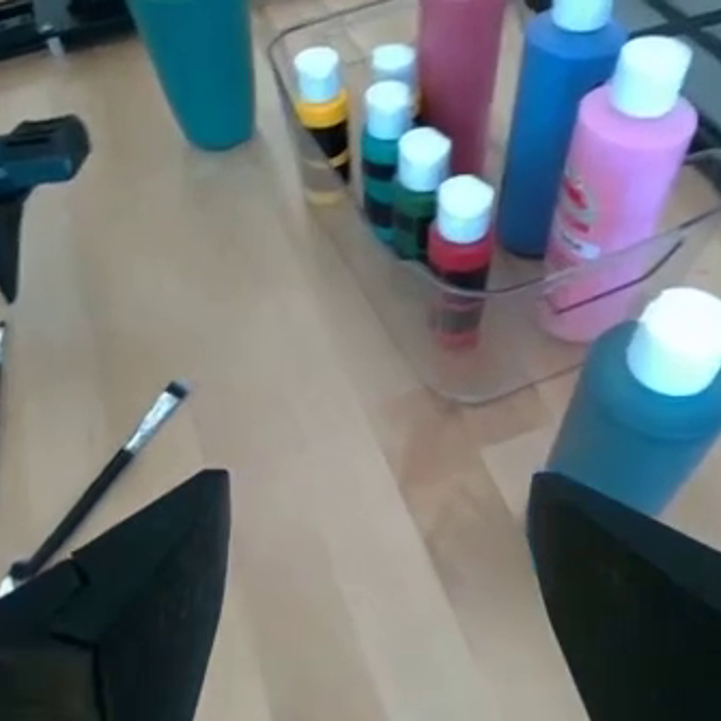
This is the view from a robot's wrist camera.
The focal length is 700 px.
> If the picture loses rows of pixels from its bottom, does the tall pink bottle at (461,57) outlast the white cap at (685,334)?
yes
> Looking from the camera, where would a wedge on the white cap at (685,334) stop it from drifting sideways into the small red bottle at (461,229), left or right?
left
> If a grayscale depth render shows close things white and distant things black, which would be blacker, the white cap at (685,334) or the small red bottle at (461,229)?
the small red bottle
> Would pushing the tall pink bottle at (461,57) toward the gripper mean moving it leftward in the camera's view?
yes
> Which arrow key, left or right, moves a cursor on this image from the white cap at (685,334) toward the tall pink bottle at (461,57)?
left
